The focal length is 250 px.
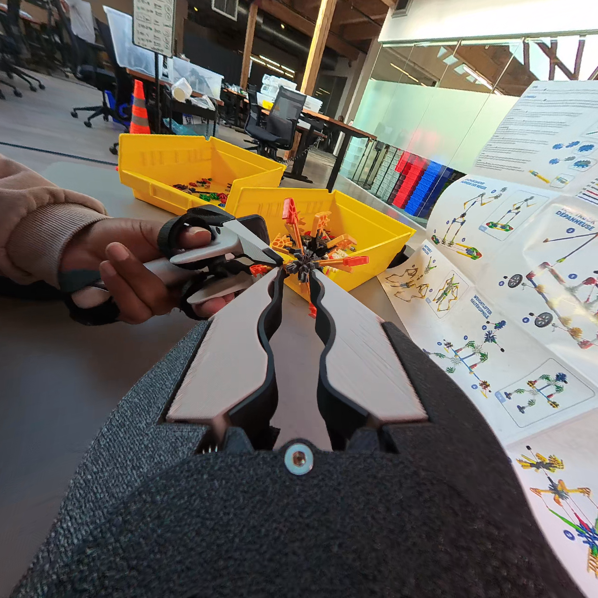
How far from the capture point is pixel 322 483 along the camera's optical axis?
0.05m

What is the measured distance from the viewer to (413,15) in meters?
4.24

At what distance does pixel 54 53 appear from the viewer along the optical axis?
4238 mm

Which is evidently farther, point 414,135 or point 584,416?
point 414,135

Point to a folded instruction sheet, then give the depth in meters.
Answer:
(485,291), 0.354 meters

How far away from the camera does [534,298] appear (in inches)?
11.76

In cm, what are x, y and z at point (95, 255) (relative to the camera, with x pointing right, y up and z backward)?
(-16.9, 3.6, -20.8)

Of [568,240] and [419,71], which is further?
[419,71]

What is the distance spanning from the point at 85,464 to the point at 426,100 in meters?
5.78

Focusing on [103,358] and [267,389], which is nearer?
[267,389]

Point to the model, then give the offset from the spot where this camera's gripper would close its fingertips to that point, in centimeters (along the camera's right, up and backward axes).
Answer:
(301, 268), offset (0.1, 0.4, 0.2)

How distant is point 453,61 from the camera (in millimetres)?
3915

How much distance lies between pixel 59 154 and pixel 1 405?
3110mm

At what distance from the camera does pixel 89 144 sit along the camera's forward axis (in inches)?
103.55

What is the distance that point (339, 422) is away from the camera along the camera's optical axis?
0.237 ft

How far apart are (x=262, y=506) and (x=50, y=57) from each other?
7185 millimetres

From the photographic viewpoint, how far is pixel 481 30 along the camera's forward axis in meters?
3.40

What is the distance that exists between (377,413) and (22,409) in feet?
0.81

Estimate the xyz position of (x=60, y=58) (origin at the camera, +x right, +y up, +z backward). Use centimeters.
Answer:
(-409.6, 413.8, -431.5)
